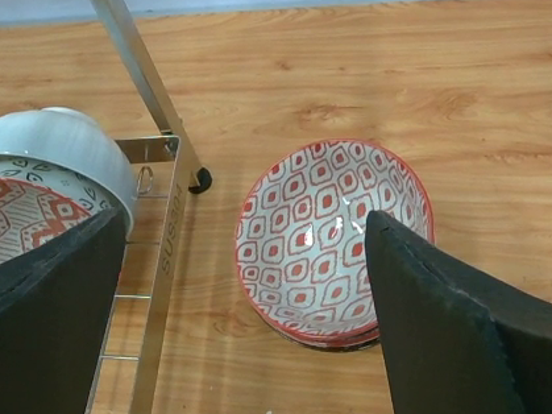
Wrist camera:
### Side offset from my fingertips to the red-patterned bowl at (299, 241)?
From here, 2.9 cm right.

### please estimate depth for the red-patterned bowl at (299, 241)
Around 33.9 cm.

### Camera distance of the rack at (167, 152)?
Around 38.0 cm.

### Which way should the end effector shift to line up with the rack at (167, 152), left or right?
I'm going with left.

